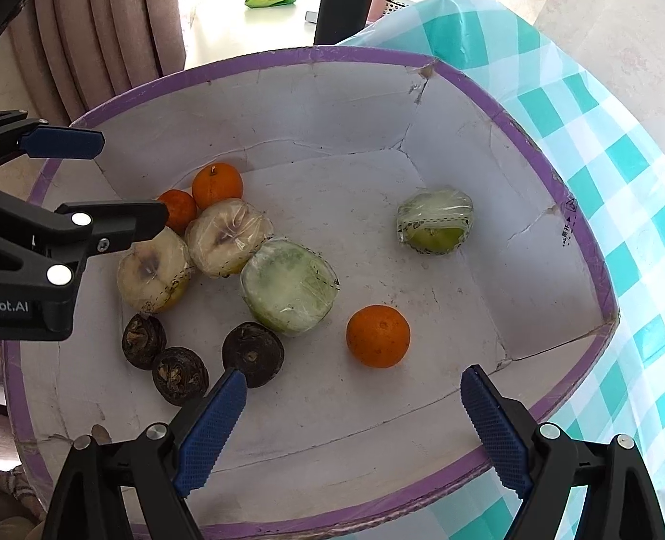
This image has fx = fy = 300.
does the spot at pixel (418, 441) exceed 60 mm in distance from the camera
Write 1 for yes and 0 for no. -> 1
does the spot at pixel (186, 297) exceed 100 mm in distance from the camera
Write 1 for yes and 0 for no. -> 1
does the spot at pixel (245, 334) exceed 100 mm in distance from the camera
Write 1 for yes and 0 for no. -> 1
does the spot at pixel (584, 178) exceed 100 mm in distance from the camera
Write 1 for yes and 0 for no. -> 1
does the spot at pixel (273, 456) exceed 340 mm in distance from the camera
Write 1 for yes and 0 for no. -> 0
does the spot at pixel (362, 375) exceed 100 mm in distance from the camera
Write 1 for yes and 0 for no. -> 1
